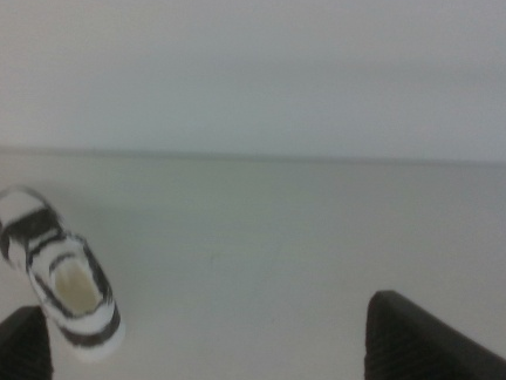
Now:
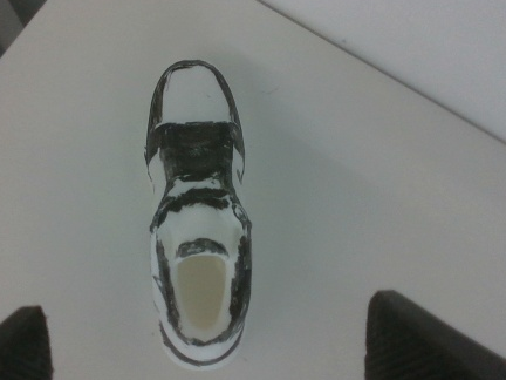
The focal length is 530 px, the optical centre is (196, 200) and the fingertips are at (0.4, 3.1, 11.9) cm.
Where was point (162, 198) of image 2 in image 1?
[26, 256]
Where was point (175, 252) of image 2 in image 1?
[48, 275]
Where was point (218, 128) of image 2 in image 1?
[41, 212]
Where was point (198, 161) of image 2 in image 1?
[37, 229]
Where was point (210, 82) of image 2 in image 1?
[23, 195]
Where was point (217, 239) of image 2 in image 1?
[68, 251]
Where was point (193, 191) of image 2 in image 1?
[42, 241]
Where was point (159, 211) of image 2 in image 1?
[28, 261]
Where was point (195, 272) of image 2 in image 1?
[66, 279]
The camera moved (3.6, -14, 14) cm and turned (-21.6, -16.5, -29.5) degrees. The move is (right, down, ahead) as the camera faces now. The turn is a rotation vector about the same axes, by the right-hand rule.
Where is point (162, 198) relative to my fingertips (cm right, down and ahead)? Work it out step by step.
Same point in image 1: (26, 256)
Lens distortion: small
Corrected for the turn = (26, 256) rotated by (21.6, 16.5, 29.5) degrees = (221, 8)
Shift in y = 8 - 198 = -190 px
Pixels from centre = 8 - 200 = -192 px
Depth = (focal length * move down - pixels from centre * move ahead) / shift = (530 * (-14) - (-192) * 14) / (-190) = (-7420 - (-2688)) / (-190) = -4732 / (-190) = 24.9 cm
Right of the camera = (x - centre x) * depth / focal length = (162 - 196) * 24.9 / 530 = -1.6 cm
Down from the camera = (y - centre y) * depth / focal length = (198 - 200) * 24.9 / 530 = -0.1 cm
Offset = (right, down, depth) - fingertips = (-1.6, -0.1, 24.9) - (0.4, 3.1, 11.9) = (-2.0, -3.2, 13.0) cm
Between the fingers? no
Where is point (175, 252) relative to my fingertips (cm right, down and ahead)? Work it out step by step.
Same point in image 1: (48, 275)
Lens distortion: small
Corrected for the turn = (48, 275) rotated by (21.6, 16.5, 29.5) degrees = (231, 36)
Shift in y = 36 - 252 = -216 px
Pixels from centre = 36 - 200 = -164 px
Depth = (focal length * move down - pixels from centre * move ahead) / shift = (530 * (-14) - (-164) * 14) / (-216) = (-7420 - (-2296)) / (-216) = -5124 / (-216) = 23.7 cm
Right of the camera = (x - centre x) * depth / focal length = (175 - 196) * 23.7 / 530 = -0.9 cm
Down from the camera = (y - centre y) * depth / focal length = (252 - 200) * 23.7 / 530 = 2.3 cm
Offset = (right, down, depth) - fingertips = (-0.9, 2.3, 23.7) - (0.4, 3.1, 11.9) = (-1.3, -0.8, 11.8) cm
Between the fingers? no
